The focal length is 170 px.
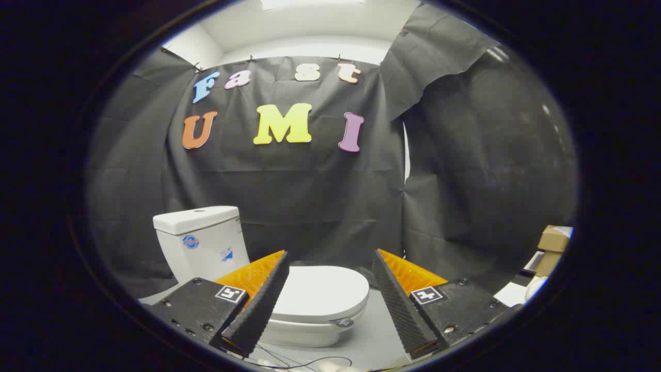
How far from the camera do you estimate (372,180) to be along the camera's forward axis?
3.970 ft

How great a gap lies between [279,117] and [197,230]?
102.2cm

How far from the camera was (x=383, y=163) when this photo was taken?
1.179 meters

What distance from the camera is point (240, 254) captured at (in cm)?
54.5

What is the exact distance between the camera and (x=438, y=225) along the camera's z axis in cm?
78.9

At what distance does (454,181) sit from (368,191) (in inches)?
25.27

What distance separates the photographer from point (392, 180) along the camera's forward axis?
45.36 inches

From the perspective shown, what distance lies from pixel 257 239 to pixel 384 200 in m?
1.004

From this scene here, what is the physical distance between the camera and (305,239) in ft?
3.801

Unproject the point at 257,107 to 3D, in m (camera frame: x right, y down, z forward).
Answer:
(-0.586, -0.703, 1.008)

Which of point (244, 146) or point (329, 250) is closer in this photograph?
point (244, 146)

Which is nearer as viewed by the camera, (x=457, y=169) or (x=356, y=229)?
(x=457, y=169)

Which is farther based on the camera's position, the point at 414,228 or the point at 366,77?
the point at 366,77

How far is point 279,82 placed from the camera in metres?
1.027

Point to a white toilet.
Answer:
[310,305]

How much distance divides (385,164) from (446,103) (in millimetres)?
682

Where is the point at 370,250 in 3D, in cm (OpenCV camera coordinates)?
(26.7, 54.9, 117.9)

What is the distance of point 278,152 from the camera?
1.063 metres
